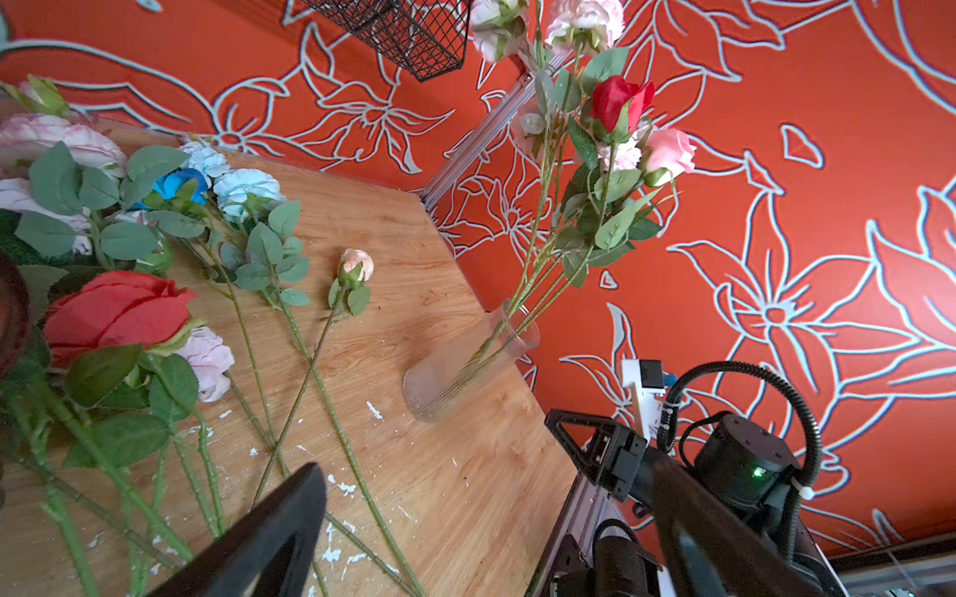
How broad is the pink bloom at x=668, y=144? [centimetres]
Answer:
4.7
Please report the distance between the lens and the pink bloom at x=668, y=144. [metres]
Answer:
0.381
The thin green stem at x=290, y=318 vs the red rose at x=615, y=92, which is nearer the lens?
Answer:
red rose
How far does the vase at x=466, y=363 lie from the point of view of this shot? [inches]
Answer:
17.4
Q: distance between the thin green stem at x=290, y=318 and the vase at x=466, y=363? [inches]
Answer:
8.7
